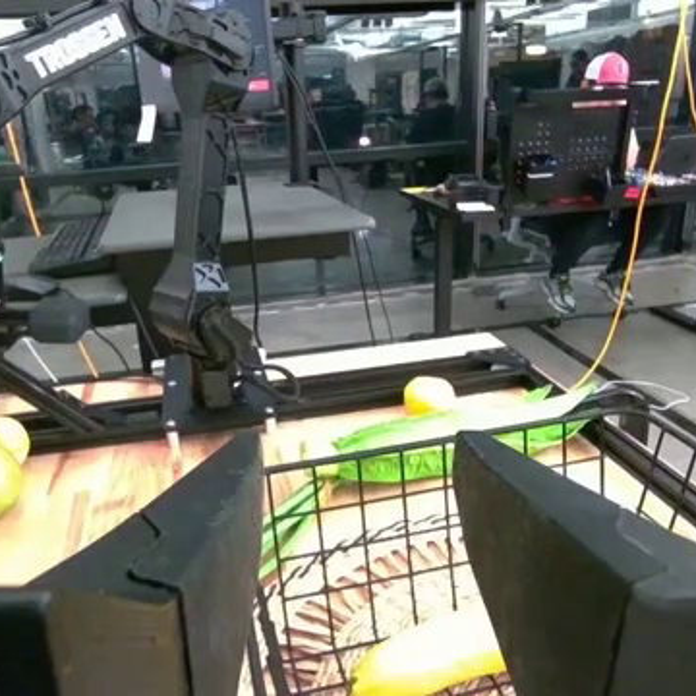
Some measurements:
[request] Measured directly from the gripper's fingertips, is the basket at [372, 573] more than 20 centimetres away? (yes/no)
[reply] Yes
[request] Moving the gripper left: does that take it toward the yellow fruit at [441, 654]? (yes/no)
[reply] No
